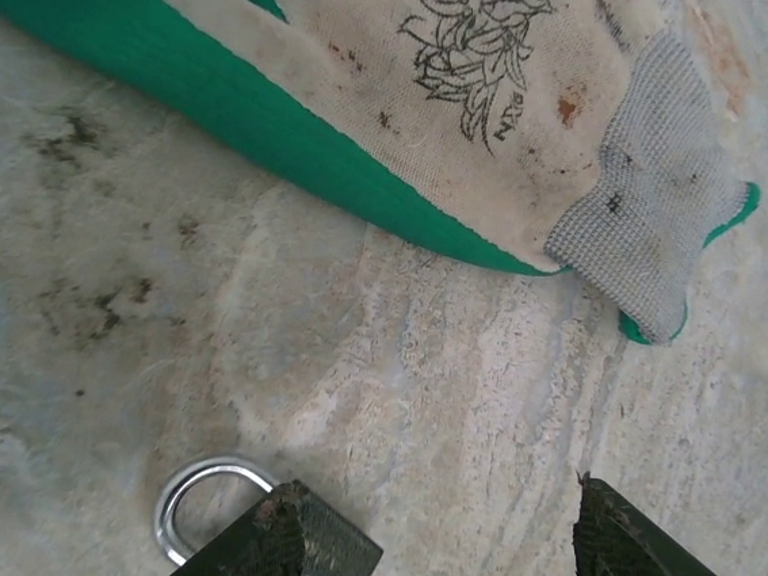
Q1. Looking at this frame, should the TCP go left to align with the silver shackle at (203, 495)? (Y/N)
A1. Y

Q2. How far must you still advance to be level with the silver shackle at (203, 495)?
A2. 0.018m

